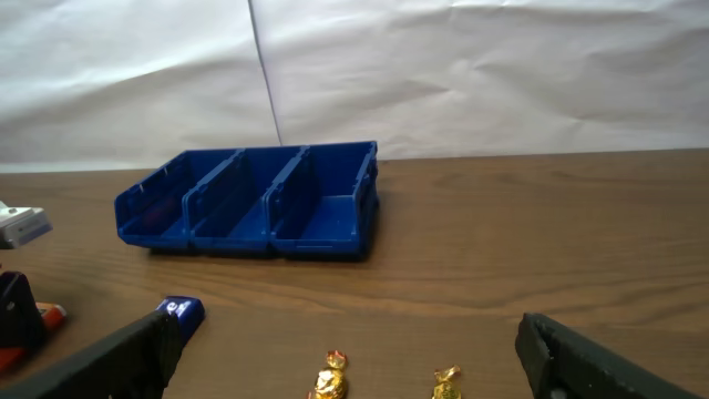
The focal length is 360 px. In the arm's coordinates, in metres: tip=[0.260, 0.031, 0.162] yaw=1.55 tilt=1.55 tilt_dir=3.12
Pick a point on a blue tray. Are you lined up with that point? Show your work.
Blue tray: pixel (281, 200)
Spot straight below the gripper: below the image
Error right in the image ~ -0.100 m
Error up in the image ~ 0.277 m
Image right, in the arm's axes = (cos(yaw), sin(yaw)) = (cos(1.55), sin(1.55)) = (0.021, 1.000)
Image up, in the arm's axes = (-sin(yaw), cos(yaw)) = (-1.000, 0.021)
Move = error right * image right + error up * image up = -0.100 * (0.021, 1.000) + 0.277 * (-1.000, 0.021) = (-0.279, -0.094) m
Goal = tip + move = (0.260, 0.031) + (-0.279, -0.094) = (-0.019, -0.063) m
Distance to move = sqrt((-0.279)**2 + (-0.094)**2) = 0.294 m
Lined up (within 0.02 m)? 0.294 >= 0.02, so no
